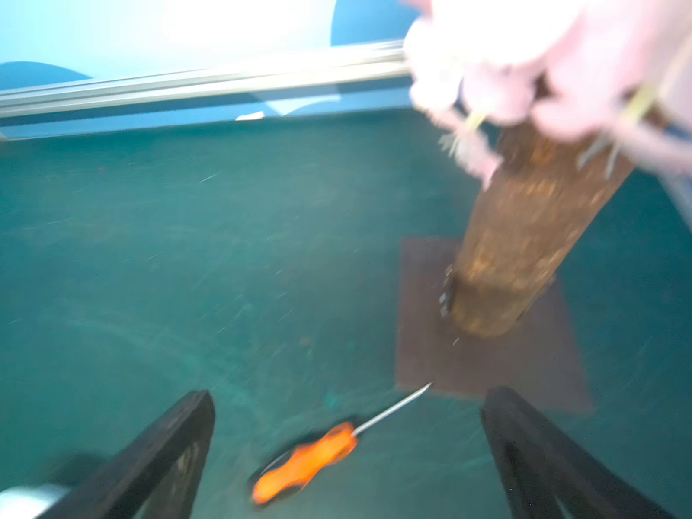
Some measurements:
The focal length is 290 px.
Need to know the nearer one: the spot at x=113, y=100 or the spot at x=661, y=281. spot at x=661, y=281
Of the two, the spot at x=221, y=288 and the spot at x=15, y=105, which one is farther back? spot at x=15, y=105
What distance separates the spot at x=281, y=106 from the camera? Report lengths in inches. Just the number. 18.6
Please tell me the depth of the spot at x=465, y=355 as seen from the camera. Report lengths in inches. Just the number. 10.2
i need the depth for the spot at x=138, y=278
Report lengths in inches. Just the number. 13.9
